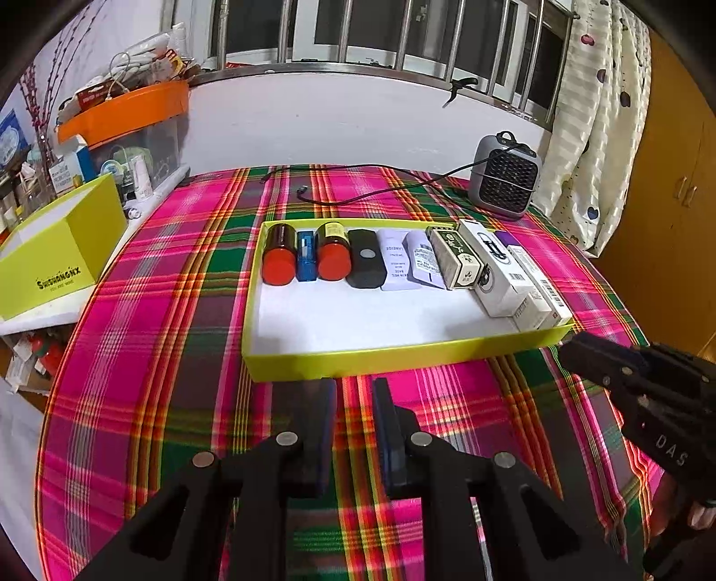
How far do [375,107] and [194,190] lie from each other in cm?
46.1

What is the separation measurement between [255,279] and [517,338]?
21.6 centimetres

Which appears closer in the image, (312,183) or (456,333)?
(456,333)

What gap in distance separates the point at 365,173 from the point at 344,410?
42.8 centimetres

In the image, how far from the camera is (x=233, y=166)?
56.7 cm

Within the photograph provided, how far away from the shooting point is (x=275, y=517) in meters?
0.048

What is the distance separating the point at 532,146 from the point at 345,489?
3.335ft

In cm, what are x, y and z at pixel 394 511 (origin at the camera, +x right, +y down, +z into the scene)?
(2.3, 11.4, 12.7)

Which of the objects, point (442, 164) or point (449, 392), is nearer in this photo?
point (449, 392)

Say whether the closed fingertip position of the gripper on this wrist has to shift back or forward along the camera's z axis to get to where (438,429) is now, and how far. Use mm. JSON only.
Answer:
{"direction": "forward", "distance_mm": 33}

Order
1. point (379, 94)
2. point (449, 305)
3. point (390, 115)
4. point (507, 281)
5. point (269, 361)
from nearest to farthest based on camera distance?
point (269, 361), point (507, 281), point (449, 305), point (379, 94), point (390, 115)

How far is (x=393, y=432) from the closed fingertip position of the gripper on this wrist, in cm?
4.9

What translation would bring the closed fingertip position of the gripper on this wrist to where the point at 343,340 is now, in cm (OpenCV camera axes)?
(-0.8, -1.4, 7.3)

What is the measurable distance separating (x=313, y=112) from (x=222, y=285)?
53.1cm

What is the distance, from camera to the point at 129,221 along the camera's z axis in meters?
0.314

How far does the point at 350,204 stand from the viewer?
1.159 ft

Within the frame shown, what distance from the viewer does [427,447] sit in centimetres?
7.4

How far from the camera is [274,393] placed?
0.171 metres

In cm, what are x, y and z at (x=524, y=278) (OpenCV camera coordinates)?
(15.1, -3.1, 20.9)

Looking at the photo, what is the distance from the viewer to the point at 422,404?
176mm

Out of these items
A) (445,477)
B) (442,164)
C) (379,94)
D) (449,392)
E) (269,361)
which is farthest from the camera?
(442,164)

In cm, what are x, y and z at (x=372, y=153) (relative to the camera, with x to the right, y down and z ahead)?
(4.4, -41.3, 62.0)

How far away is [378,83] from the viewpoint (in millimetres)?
482

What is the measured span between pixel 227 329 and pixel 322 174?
348 millimetres

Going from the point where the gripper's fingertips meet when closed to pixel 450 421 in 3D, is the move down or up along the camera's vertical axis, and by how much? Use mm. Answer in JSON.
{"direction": "down", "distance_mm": 39}

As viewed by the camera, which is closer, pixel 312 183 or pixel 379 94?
pixel 312 183

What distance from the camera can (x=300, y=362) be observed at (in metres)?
0.164
